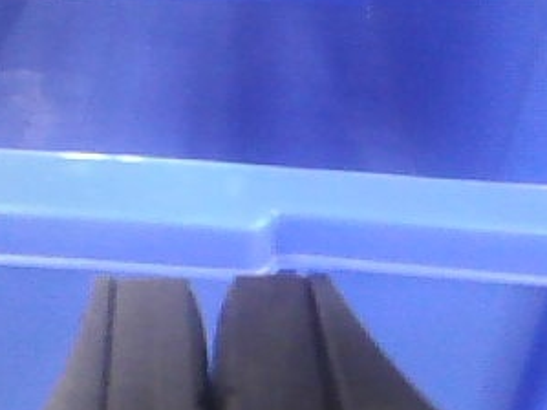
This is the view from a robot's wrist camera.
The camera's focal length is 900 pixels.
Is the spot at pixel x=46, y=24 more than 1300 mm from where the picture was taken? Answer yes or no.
No.
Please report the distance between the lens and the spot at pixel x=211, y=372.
99 mm.
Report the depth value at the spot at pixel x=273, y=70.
575 mm.
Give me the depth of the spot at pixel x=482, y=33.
399 mm.
